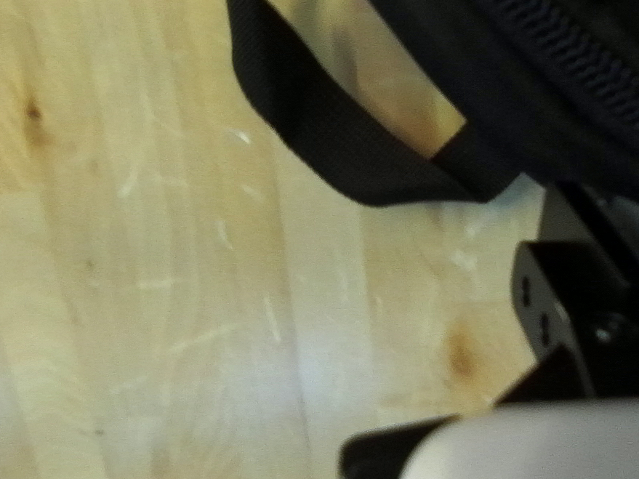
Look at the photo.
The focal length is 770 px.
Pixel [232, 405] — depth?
I'd say 301 mm.

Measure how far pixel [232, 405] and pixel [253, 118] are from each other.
Roughly 116 mm.

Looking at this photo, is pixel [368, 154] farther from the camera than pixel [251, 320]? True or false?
False.

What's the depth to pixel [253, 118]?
Roughly 258 mm.

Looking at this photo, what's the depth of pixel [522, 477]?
I'd estimate 73 mm.

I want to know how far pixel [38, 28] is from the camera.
About 251 mm.

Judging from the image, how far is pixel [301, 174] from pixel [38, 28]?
roughly 100 mm

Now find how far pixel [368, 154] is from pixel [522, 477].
178 mm

